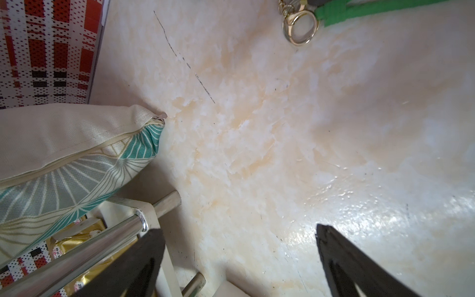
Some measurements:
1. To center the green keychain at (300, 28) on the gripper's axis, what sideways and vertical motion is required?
The alignment correction needed for the green keychain at (300, 28) in the gripper's own frame is 4.9 cm right and 10.7 cm up.
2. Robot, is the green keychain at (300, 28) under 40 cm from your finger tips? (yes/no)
yes
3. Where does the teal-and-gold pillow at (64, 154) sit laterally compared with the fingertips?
20.4 cm left to line up with the teal-and-gold pillow at (64, 154).
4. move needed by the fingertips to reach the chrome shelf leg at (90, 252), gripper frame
18.0 cm left, 10.7 cm down and 6.2 cm forward.
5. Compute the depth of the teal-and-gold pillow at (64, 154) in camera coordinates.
It's 19.3 cm away.
